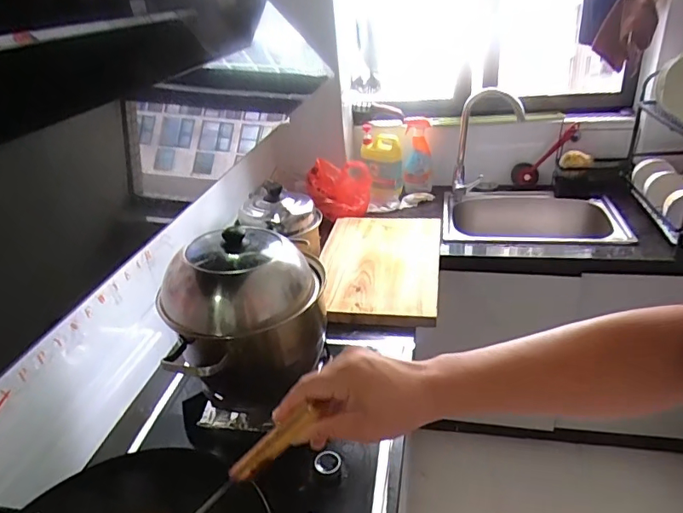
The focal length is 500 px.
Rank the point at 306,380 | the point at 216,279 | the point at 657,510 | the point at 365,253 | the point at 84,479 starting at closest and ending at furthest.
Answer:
the point at 306,380
the point at 84,479
the point at 216,279
the point at 365,253
the point at 657,510

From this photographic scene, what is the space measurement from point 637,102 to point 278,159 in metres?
1.180

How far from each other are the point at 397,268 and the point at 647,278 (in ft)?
2.321

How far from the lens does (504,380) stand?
43.3 cm

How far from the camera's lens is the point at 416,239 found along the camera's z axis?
145.3 cm

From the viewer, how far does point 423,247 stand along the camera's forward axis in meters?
1.427

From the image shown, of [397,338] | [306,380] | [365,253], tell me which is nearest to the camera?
[306,380]

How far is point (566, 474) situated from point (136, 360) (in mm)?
1377

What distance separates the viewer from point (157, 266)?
1068mm

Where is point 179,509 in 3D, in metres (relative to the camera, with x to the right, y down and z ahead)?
(-0.209, 0.325, 0.644)

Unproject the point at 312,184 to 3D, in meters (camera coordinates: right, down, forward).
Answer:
(-0.094, -0.231, 1.609)

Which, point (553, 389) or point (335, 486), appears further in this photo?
point (335, 486)

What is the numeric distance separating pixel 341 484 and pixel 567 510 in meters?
1.165

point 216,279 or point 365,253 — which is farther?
point 365,253

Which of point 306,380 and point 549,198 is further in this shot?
point 549,198

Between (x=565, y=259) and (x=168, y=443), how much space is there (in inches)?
43.96

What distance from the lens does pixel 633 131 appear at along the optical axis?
1.622 meters

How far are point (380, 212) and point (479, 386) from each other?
1257 mm

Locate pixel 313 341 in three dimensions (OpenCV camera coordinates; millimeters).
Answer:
(-48, 147, 871)

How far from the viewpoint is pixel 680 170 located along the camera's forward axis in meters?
1.567

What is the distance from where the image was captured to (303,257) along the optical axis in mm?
874

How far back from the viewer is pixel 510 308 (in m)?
1.514

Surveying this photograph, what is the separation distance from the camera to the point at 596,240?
143.5cm
